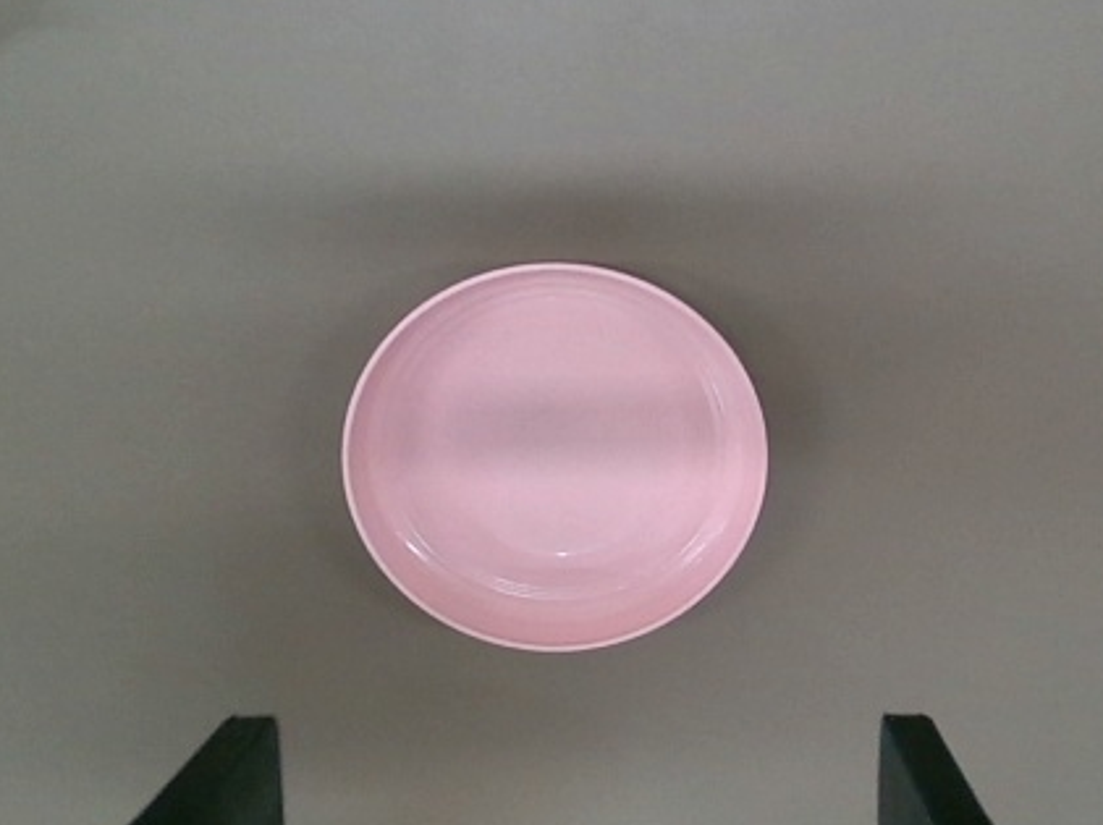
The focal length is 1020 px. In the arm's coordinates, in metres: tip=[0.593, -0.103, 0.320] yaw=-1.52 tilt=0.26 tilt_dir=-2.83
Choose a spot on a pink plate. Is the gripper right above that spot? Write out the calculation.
Pink plate: at (554, 436)
Going straight down, the gripper lands at: (575, 269)
Error right in the picture: about -0.014 m
Error up in the picture: about -0.087 m
Picture right, in the arm's axes = (cos(yaw), sin(yaw)) = (cos(-1.52), sin(-1.52)) = (0.051, -0.999)
Picture up, in the arm's axes = (-sin(yaw), cos(yaw)) = (0.999, 0.051)
Move = error right * picture right + error up * picture up = -0.014 * (0.051, -0.999) + (-0.087) * (0.999, 0.051) = (-0.088, 0.010) m
Target = tip + move = (0.593, -0.103) + (-0.088, 0.010) = (0.505, -0.093) m
Length of the move = sqrt((-0.088)^2 + 0.010^2) = 0.089 m
Lined up (within 0.02 m)? 0.089 >= 0.02, so no
